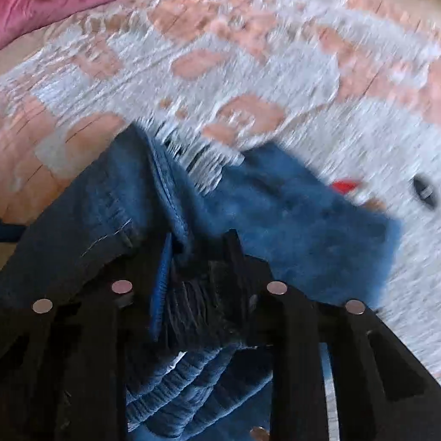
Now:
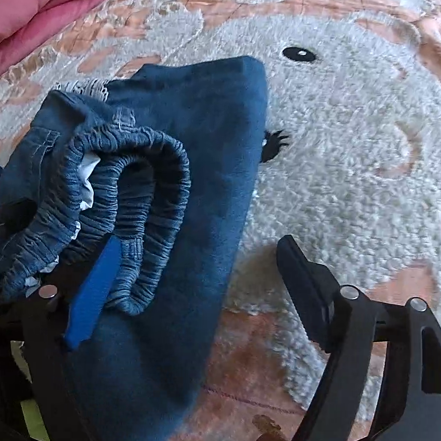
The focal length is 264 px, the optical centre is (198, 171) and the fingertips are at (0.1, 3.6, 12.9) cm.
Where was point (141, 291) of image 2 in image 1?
[195, 426]
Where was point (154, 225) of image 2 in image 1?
[232, 387]
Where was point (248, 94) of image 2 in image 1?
[377, 275]
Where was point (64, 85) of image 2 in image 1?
[157, 123]
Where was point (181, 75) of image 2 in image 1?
[320, 205]
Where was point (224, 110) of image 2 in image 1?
[351, 288]
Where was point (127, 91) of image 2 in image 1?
[246, 186]
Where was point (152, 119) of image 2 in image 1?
[267, 253]
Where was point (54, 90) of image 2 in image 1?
[140, 127]
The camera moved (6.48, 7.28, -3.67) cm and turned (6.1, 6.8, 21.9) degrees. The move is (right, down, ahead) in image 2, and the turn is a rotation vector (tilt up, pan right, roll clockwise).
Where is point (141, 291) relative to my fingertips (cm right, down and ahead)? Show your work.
Same point in image 1: (195, 426)
Lens distortion: too large to triangulate
Depth by eye ≈ 11.0 cm
Right of the camera ≈ -2.6 cm
Down from the camera ≈ 5.5 cm
From the fingertips = (right, down, depth) - fingertips = (-2.6, 5.5, 11.0) - (0.1, 3.6, 12.9) = (-2.7, 1.9, -1.9) cm
Between the fingers? maybe
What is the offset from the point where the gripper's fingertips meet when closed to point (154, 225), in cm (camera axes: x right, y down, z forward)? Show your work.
Same point in image 1: (232, 387)
Lens distortion: too large to triangulate
Depth by eye ≈ 11.9 cm
Right of the camera = (x - centre x) * depth / focal length = (154 - 198) * 11.9 / 264 = -2.0 cm
Down from the camera = (y - centre y) * depth / focal length = (225 - 171) * 11.9 / 264 = 2.4 cm
From the fingertips = (right, down, depth) - fingertips = (-2.0, 2.4, 11.9) - (0.1, 3.6, 12.9) = (-2.1, -1.2, -1.0) cm
Between the fingers? maybe
